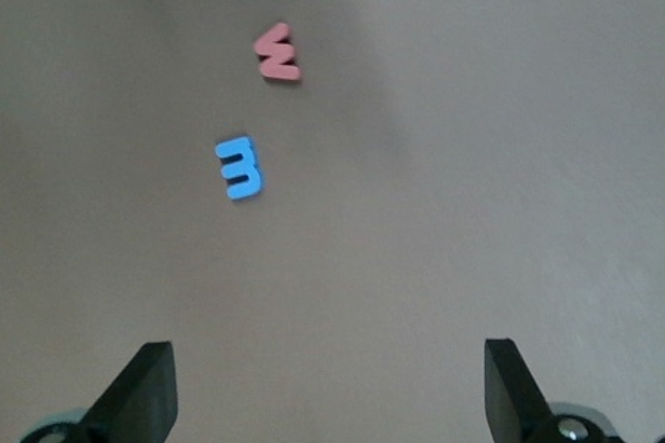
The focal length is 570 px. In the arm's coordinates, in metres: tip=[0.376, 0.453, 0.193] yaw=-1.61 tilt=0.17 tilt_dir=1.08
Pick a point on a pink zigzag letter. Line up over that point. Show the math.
Pink zigzag letter: at (278, 53)
Where the gripper would land: (395, 225)
Error right in the image ≈ -0.072 m
Error up in the image ≈ 0.107 m
Image right, in the arm's axes = (cos(yaw), sin(yaw)) = (cos(-1.61), sin(-1.61)) = (-0.039, -0.999)
Image up, in the arm's axes = (-sin(yaw), cos(yaw)) = (0.999, -0.039)
Move = error right × image right + error up × image up = -0.072 × (-0.039, -0.999) + 0.107 × (0.999, -0.039) = (0.110, 0.068) m
Goal = tip + move = (0.376, 0.453) + (0.110, 0.068) = (0.486, 0.521) m
Length of the move = √(0.110² + 0.068²) = 0.129 m
Lined up already (within 0.02 m)? 0.129 ≥ 0.02, so no
